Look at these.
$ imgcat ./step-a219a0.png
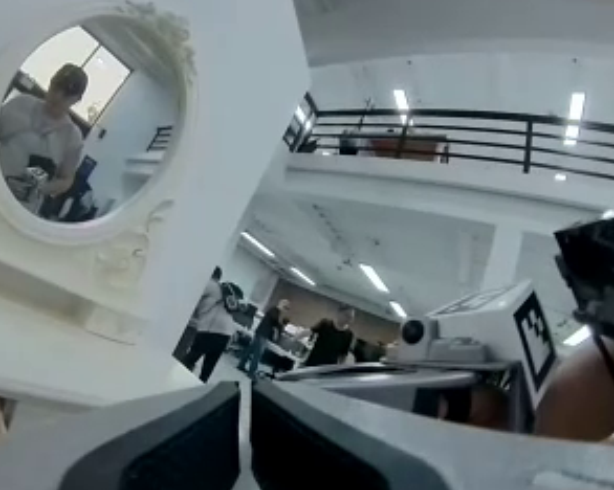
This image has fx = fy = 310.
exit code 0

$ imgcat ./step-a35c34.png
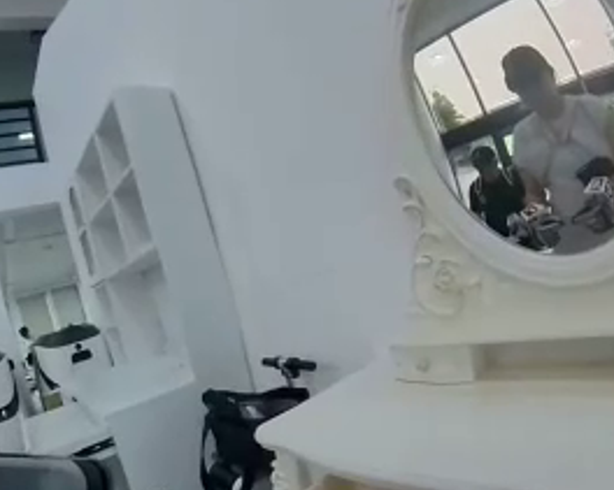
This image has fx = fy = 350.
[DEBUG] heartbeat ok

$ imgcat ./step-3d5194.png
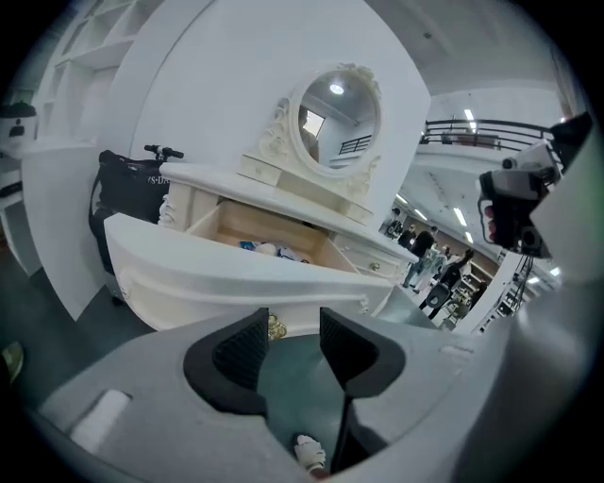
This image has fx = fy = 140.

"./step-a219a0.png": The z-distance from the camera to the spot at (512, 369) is 0.17 meters.
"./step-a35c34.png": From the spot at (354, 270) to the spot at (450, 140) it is 0.38 meters.
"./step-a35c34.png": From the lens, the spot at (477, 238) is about 0.72 meters away.
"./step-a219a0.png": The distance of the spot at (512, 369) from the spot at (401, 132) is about 3.65 meters.
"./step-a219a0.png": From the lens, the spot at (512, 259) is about 2.30 meters away.
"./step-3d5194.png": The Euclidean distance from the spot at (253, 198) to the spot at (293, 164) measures 0.46 meters.
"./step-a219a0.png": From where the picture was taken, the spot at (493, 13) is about 3.02 meters away.
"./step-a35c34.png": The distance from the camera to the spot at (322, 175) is 0.99 meters.
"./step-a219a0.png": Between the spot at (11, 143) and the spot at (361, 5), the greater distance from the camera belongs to the spot at (361, 5).
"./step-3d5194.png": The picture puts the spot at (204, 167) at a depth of 0.40 meters.
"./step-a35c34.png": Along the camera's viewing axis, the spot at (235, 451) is 0.82 meters out.
